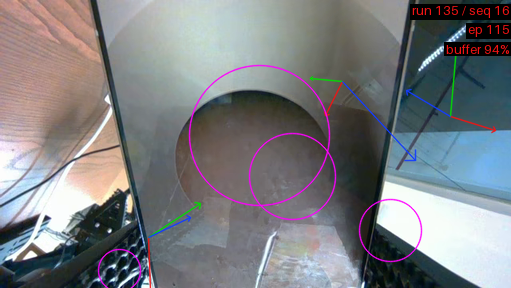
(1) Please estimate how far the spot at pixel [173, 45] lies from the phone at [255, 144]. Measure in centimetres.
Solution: approx. 3.4cm
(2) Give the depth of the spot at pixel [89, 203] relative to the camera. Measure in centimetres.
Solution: approx. 87.5cm
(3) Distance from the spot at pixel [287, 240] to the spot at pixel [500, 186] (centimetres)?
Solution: approx. 166.8cm
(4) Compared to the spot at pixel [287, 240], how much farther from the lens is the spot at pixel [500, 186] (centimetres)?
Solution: approx. 116.9cm
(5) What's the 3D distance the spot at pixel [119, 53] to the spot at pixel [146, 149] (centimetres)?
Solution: approx. 2.7cm
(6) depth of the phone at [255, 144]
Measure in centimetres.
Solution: approx. 7.5cm
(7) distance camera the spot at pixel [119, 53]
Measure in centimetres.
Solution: approx. 6.7cm
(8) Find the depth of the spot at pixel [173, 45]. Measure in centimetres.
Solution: approx. 6.7cm
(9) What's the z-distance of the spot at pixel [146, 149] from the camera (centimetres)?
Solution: approx. 7.6cm
